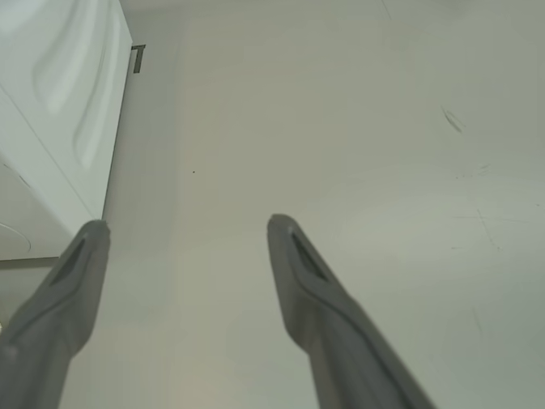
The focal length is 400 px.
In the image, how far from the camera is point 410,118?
23.11 inches

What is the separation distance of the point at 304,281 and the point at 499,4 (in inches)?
31.53

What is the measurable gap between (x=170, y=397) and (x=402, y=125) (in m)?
0.448

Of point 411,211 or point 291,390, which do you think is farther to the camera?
point 411,211

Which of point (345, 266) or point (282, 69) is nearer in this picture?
point (345, 266)

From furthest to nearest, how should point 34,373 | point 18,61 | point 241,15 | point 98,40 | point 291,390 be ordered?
point 241,15 → point 98,40 → point 291,390 → point 18,61 → point 34,373

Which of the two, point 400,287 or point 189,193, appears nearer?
point 400,287

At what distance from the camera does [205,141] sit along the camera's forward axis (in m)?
0.571

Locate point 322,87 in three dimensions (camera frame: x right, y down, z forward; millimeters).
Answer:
(76, -179, 622)

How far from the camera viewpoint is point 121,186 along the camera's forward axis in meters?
0.531

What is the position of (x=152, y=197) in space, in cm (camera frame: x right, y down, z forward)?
(-15.9, -0.9, 52.1)

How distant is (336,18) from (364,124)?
9.81 inches

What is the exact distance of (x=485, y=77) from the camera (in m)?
0.625

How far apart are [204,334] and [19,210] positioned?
9.11 inches

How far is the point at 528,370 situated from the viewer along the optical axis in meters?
0.417

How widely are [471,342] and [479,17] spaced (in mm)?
533

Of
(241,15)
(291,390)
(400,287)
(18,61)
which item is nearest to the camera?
(18,61)

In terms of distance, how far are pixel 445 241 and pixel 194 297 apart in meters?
0.286

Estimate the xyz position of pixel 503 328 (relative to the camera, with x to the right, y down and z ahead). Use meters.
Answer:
(0.220, 0.119, 0.439)

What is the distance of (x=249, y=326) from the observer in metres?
0.435

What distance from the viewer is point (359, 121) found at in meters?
0.586

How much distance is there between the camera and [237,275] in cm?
46.4

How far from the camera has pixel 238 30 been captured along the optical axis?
2.311 ft
